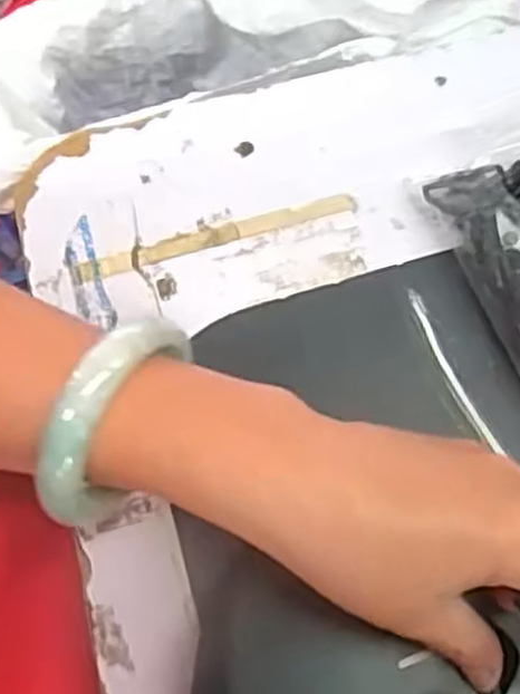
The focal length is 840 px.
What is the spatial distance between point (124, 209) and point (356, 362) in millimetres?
133

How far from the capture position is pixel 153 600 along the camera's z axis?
0.340 metres

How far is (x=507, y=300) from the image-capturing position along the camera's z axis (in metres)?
0.350

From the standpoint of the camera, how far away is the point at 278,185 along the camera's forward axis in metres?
0.399

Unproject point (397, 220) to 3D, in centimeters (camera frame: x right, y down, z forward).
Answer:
(6.6, -6.0, 38.9)

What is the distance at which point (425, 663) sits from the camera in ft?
1.055

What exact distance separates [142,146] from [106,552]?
0.625ft

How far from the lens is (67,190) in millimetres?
405

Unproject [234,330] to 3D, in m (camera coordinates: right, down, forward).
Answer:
(-0.010, -0.008, 0.375)

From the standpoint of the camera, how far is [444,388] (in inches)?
13.82

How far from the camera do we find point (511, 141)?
0.373 m

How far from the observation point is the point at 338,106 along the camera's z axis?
0.414 meters

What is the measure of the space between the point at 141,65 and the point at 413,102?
30.2 cm

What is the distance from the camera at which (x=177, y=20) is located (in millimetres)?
623

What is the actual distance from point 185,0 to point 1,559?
423 mm

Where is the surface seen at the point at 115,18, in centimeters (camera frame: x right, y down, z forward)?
(-10.2, -23.7, 61.2)

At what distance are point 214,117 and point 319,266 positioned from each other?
95mm
